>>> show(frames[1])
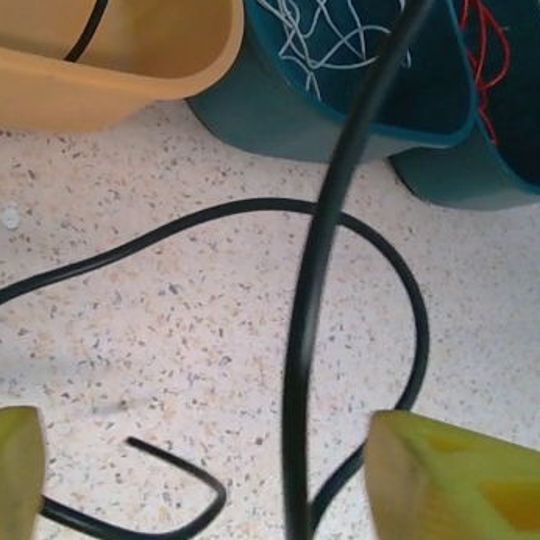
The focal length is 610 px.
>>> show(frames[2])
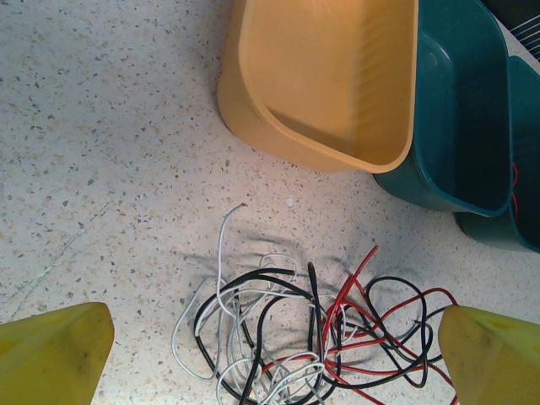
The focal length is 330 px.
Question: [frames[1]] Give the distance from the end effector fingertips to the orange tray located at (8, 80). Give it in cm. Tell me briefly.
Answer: 11.7cm from the fingertips.

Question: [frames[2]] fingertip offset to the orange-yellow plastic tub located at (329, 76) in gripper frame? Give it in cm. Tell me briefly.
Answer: 5.1cm right, 3.7cm up and 27.2cm forward in the hand's frame.

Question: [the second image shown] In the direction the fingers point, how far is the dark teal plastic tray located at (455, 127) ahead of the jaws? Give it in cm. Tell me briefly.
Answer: Around 34.6cm to go.

